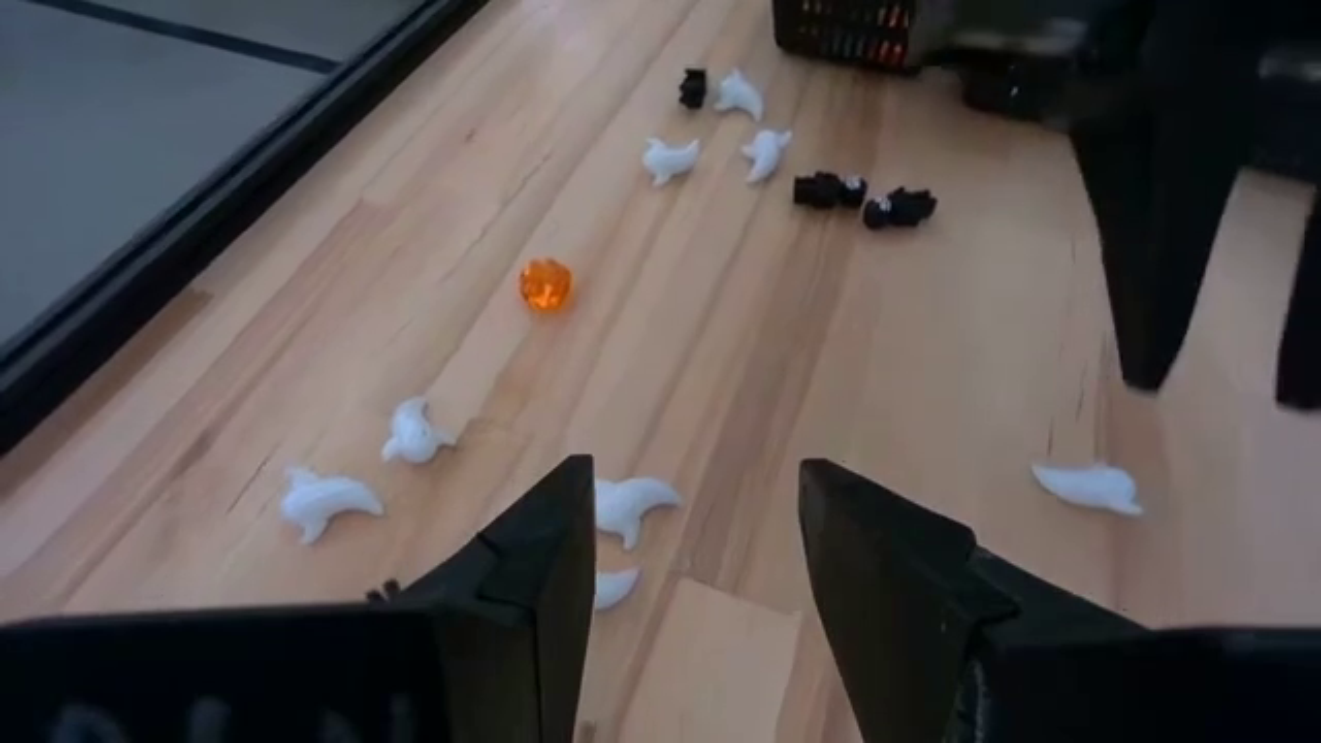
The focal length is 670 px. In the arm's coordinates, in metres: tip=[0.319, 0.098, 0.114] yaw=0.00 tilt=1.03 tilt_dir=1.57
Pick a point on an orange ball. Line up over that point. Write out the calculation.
Orange ball: pixel (543, 279)
Where the gripper would land: (700, 690)
Error right in the picture ≈ -0.062 m
Error up in the picture ≈ 0.159 m
Picture right, in the arm's axes = (cos(yaw), sin(yaw)) = (cos(0.00), sin(0.00)) = (1.000, 0.000)
Picture up, in the arm's axes = (-sin(yaw), cos(yaw)) = (0.000, 1.000)
Move = error right * picture right + error up * picture up = -0.062 * (1.000, 0.000) + 0.159 * (0.000, 1.000) = (-0.062, 0.159) m
Goal = tip + move = (0.319, 0.098) + (-0.062, 0.159) = (0.257, 0.257) m
Distance to move = sqrt((-0.062)^2 + 0.159^2) = 0.171 m
Lined up before the move (within 0.02 m)? 0.171 >= 0.02, so no
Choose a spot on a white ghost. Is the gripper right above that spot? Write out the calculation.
White ghost: pixel (768, 143)
Where the gripper would land: (700, 690)
Error right in the picture ≈ 0.042 m
Error up in the picture ≈ 0.254 m
Picture right, in the arm's axes = (cos(yaw), sin(yaw)) = (cos(0.00), sin(0.00)) = (1.000, 0.000)
Picture up, in the arm's axes = (-sin(yaw), cos(yaw)) = (0.000, 1.000)
Move = error right * picture right + error up * picture up = 0.042 * (1.000, 0.000) + 0.254 * (0.000, 1.000) = (0.042, 0.254) m
Goal = tip + move = (0.319, 0.098) + (0.042, 0.254) = (0.361, 0.352) m
Distance to move = sqrt(0.042^2 + 0.254^2) = 0.257 m
Lined up (within 0.02 m)? 0.257 >= 0.02, so no
